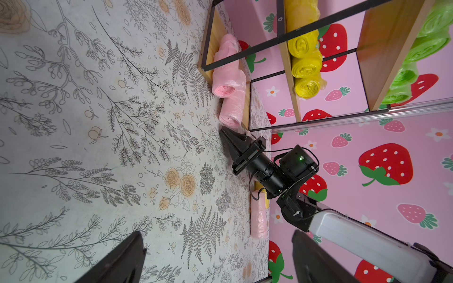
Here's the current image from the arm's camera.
Starting at the camera, which would the arm touch after the shorter straight move, the pale pink roll @ x=258, y=218 or the yellow roll @ x=307, y=66?
the yellow roll

Advising a photographer using on-camera flash on two matching objects: which risks being overexposed, the yellow roll @ x=307, y=66 or the pale pink roll @ x=258, y=218?
the yellow roll

